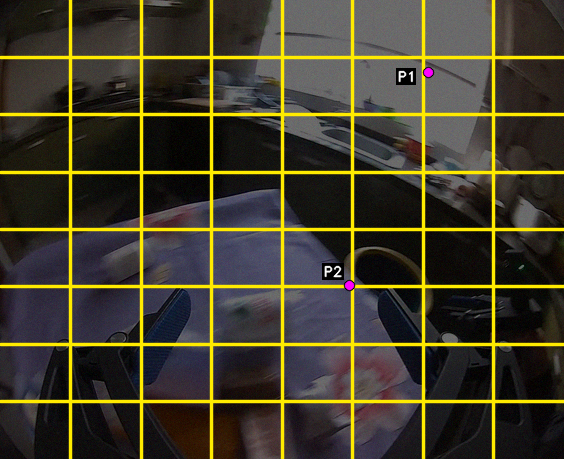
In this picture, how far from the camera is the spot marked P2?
Approx. 15.1 inches
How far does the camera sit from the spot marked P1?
Approx. 33.9 inches
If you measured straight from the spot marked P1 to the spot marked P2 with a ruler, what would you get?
Approx. 50.8 inches
